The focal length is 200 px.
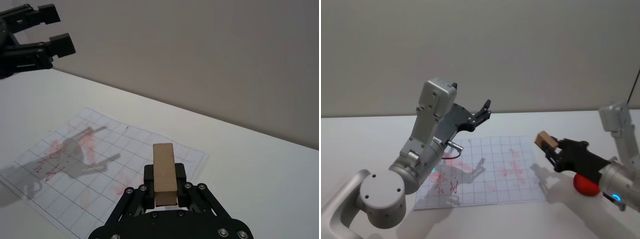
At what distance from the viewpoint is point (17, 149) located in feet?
1.160

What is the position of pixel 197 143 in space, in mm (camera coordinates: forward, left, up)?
(345, -65, -41)

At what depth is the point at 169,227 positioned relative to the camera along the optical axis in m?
0.100

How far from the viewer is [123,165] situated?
316 mm

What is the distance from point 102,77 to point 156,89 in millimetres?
152

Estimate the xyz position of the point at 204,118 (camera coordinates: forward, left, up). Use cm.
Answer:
(39.1, -8.7, 0.2)

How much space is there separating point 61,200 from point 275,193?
0.998 feet

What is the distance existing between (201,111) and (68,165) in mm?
266

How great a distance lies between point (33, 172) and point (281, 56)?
1.386ft

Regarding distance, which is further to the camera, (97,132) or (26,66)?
(97,132)

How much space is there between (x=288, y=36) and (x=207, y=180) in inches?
9.15

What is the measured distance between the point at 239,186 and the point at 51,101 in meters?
0.424

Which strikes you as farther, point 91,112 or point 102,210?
point 91,112

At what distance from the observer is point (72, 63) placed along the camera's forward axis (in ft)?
1.676

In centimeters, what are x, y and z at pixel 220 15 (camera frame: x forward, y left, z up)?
(29.1, -9.0, 15.7)

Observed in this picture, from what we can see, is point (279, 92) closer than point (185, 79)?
Yes

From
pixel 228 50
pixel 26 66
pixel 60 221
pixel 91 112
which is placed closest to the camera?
pixel 26 66

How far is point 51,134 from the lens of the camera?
1.225ft

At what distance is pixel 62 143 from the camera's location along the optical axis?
1.169 feet

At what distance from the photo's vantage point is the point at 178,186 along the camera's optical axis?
0.150 metres

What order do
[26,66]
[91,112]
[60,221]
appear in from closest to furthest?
1. [26,66]
2. [60,221]
3. [91,112]

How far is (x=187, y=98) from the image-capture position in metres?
0.404

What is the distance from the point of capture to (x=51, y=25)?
1.553ft
